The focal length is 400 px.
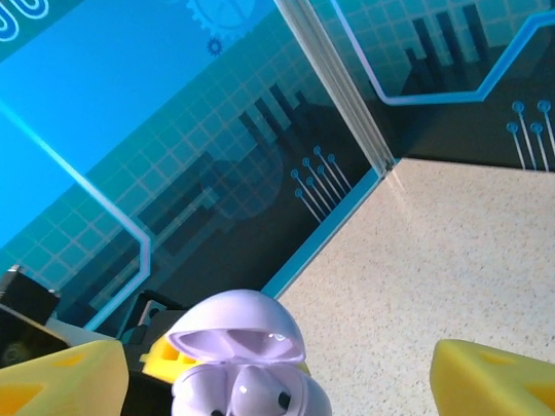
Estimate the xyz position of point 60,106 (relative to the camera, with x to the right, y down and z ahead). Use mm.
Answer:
(-338, -158, 617)

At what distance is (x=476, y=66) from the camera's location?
2.009ft

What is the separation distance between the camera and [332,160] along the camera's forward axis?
903 mm

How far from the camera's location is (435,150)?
0.817m

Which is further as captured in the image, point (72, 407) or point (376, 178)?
point (376, 178)

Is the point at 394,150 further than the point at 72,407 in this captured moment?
Yes

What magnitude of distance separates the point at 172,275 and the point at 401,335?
0.421 m

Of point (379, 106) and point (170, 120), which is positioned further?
point (379, 106)

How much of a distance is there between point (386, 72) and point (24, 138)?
0.627 meters

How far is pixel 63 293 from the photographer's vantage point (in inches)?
26.10

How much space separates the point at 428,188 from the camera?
78.5 centimetres

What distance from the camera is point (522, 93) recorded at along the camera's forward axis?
0.592 metres

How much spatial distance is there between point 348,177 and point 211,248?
1.188ft

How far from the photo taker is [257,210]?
828 mm

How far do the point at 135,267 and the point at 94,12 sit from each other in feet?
1.392

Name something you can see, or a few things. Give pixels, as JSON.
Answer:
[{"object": "lid", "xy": [234, 324]}]

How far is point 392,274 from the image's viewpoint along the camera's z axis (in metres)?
0.679

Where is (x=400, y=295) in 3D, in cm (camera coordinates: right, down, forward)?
(19.4, 13.8, 63.8)
